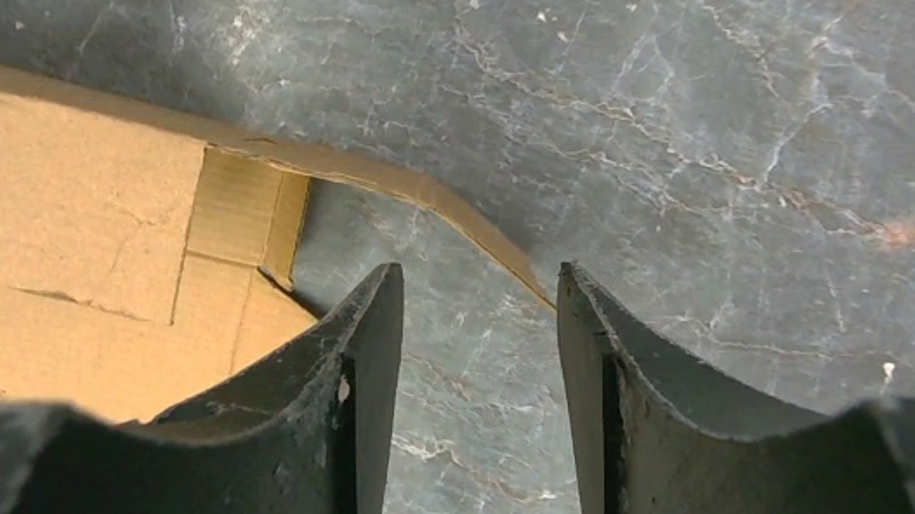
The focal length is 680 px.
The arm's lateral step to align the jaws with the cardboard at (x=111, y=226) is 9.2 cm to the left.
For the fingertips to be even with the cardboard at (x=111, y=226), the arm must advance 2.2 cm.
